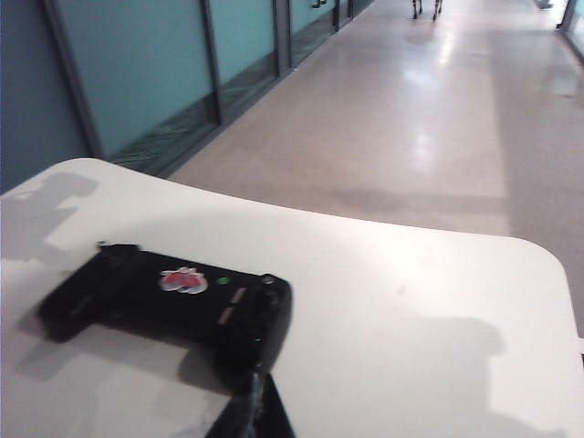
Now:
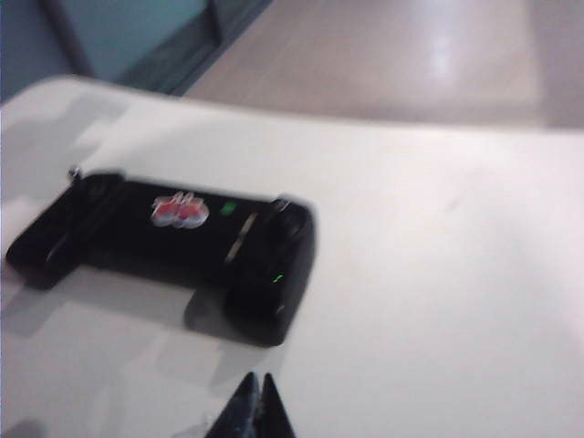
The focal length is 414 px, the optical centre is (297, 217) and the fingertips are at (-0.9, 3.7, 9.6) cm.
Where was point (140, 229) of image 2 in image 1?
[151, 293]
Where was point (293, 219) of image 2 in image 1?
[275, 292]
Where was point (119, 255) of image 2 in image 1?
[132, 315]
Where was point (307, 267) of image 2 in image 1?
[283, 332]
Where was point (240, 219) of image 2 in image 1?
[232, 290]
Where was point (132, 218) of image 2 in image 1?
[145, 284]
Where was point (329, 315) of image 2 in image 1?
[297, 374]
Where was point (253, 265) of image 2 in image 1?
[240, 327]
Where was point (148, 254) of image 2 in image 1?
[155, 314]
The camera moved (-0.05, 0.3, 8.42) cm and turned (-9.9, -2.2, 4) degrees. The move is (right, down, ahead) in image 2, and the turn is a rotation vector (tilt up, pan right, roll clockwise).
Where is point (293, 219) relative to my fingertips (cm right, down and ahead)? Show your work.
In image 1: (275, 292)
Lens distortion: small
With the camera's turn undone = (275, 292) rotated by (9.9, 2.2, -4) degrees = (294, 220)
Disparity in x = 294 - 293 = 1 px, too small to triangulate
Depth by eye ≈ 30.1 cm
Right of the camera = (x - centre x) · depth / focal length = (293 - 297) · 30.1 / 414 = -0.3 cm
Down from the camera = (y - centre y) · depth / focal length = (219 - 217) · 30.1 / 414 = 0.1 cm
Offset = (right, down, depth) - fingertips = (-0.3, 0.1, 30.1) - (-0.9, 3.7, 9.6) = (0.6, -3.6, 20.5) cm
Between the fingers? no
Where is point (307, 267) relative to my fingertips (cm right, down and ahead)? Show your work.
In image 1: (283, 332)
Lens distortion: small
With the camera's turn undone = (283, 332) rotated by (9.9, 2.2, -4) degrees = (304, 258)
Disparity in y = 258 - 267 = -9 px, too small to triangulate
Depth by eye ≈ 29.5 cm
Right of the camera = (x - centre x) · depth / focal length = (307 - 297) · 29.5 / 414 = 0.7 cm
Down from the camera = (y - centre y) · depth / focal length = (267 - 217) · 29.5 / 414 = 3.6 cm
Offset = (right, down, depth) - fingertips = (0.7, 3.6, 29.5) - (-0.9, 3.7, 9.6) = (1.6, -0.1, 19.9) cm
Between the fingers? no
